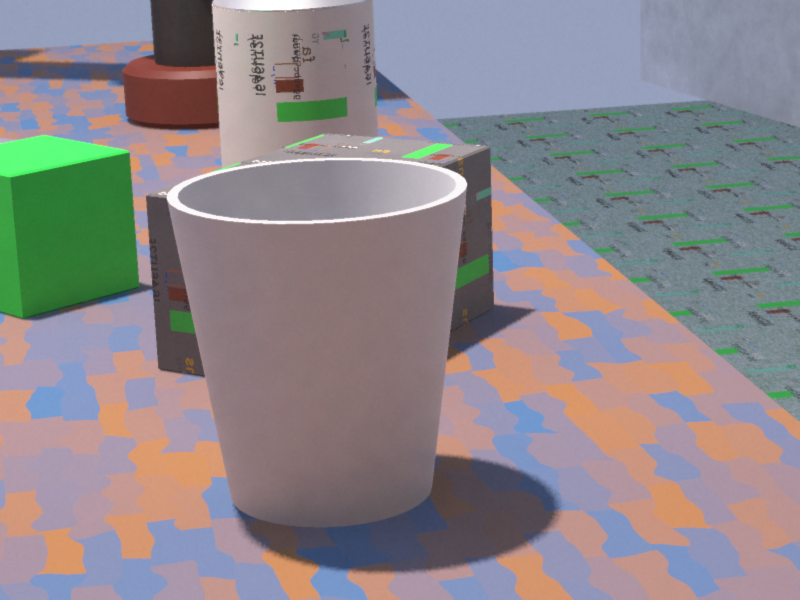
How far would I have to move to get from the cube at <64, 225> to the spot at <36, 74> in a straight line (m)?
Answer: roughly 0.633 m
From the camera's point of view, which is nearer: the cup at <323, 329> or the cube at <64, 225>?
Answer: the cup
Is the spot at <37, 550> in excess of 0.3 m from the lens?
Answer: yes
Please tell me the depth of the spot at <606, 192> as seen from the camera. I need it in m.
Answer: roughly 4.475 m
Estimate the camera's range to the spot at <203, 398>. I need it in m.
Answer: roughly 0.694 m
